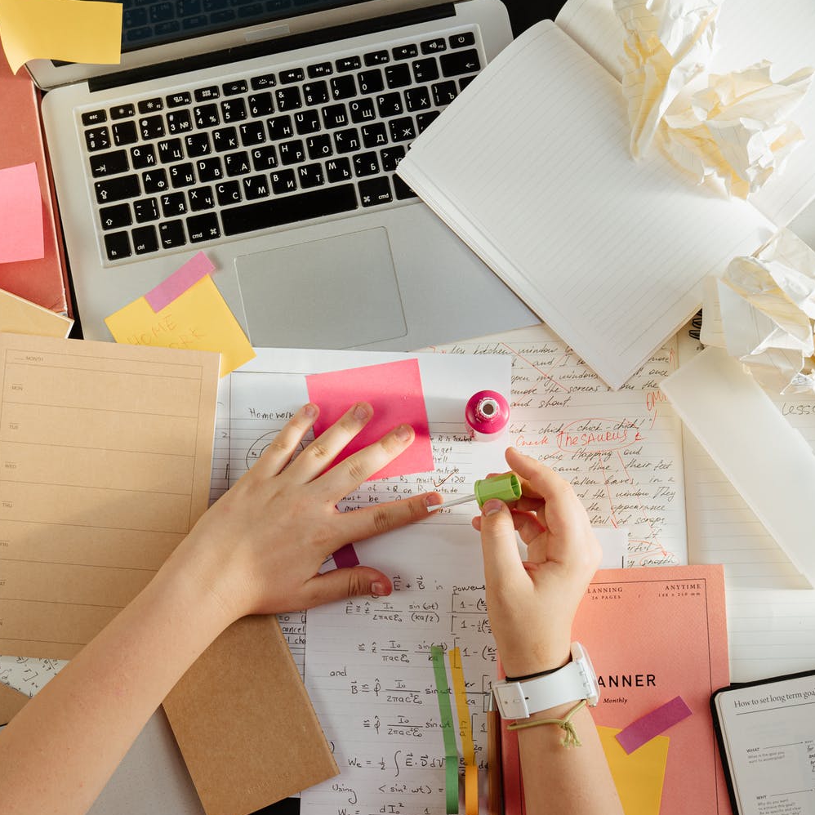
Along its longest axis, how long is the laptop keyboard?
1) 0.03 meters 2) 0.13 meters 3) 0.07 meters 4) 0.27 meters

4)

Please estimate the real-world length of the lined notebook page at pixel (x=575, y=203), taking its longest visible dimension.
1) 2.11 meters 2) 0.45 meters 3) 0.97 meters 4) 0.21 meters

4)

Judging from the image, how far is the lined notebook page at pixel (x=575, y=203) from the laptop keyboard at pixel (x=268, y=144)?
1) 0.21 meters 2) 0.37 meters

1)

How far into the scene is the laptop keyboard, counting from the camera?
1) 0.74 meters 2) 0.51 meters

1)

